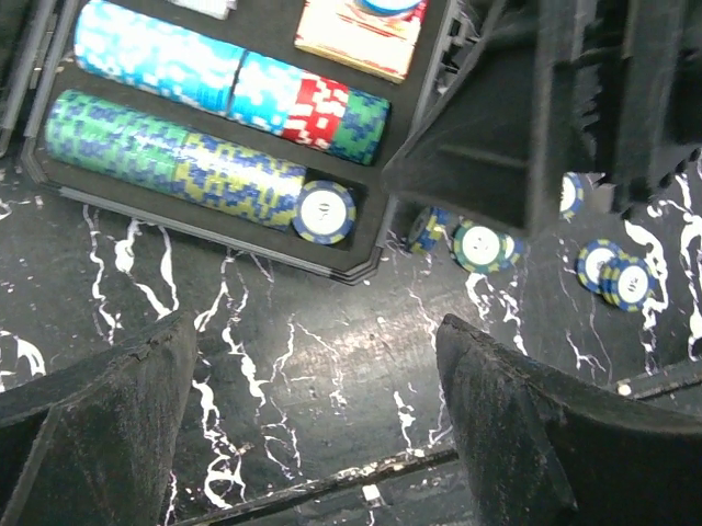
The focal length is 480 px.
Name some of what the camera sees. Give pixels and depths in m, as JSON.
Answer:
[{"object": "card deck", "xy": [358, 39], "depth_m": 0.269}]

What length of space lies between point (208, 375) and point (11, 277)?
0.464ft

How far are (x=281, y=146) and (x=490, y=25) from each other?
0.151 m

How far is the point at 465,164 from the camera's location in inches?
6.82

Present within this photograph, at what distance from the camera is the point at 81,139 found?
0.774 ft

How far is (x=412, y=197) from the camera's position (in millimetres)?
197

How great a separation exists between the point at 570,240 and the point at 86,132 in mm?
329

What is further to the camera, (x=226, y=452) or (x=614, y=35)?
(x=226, y=452)

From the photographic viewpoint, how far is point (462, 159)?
0.173 metres

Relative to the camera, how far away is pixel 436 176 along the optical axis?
18.5 centimetres

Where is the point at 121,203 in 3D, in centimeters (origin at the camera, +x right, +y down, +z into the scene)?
(-12.7, -3.3, 25.5)

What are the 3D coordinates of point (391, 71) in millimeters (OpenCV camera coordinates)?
(22, -109, 273)

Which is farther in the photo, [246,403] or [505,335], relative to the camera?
[505,335]

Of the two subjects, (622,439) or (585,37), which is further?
(585,37)

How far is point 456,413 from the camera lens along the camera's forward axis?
12.8 centimetres

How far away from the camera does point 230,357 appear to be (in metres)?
0.316

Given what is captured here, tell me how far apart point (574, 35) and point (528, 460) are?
0.340ft

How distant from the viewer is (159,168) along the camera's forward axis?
0.799 ft
